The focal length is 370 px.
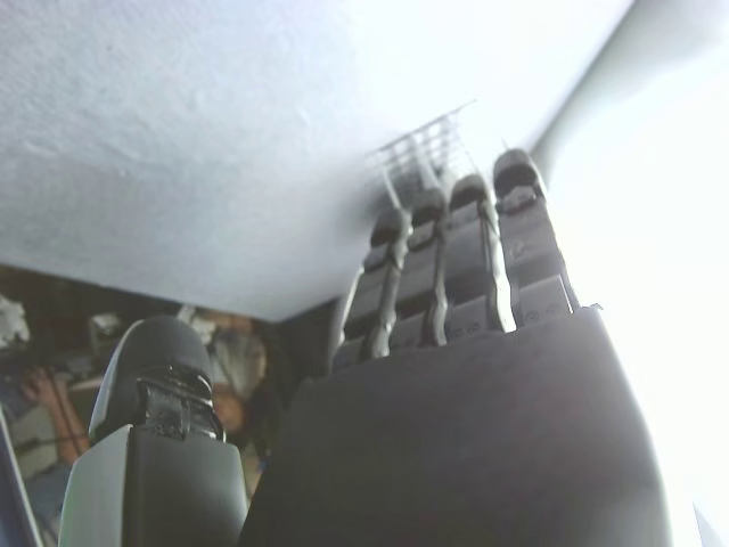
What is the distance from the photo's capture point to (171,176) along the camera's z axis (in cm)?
28.2

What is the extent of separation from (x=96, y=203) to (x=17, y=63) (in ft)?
0.39

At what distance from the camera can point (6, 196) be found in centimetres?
22.5

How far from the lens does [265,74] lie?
0.797 ft

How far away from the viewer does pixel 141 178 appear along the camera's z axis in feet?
0.88

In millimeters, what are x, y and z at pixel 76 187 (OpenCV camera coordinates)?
(-209, -69, 247)

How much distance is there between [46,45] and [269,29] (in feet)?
0.35

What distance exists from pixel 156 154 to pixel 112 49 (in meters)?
0.08

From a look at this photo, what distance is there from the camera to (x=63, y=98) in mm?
191

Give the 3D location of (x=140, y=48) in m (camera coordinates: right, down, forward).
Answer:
(-0.127, -0.124, 0.188)

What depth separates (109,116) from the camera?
0.702 feet

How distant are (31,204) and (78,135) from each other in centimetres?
6.8

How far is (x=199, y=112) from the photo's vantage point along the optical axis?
24.3cm

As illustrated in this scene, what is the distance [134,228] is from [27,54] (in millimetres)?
169

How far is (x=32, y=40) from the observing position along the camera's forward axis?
0.523 ft

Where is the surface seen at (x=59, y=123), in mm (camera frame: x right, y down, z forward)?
(-182, -92, 202)

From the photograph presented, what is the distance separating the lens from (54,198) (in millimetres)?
246

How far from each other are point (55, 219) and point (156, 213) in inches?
2.64
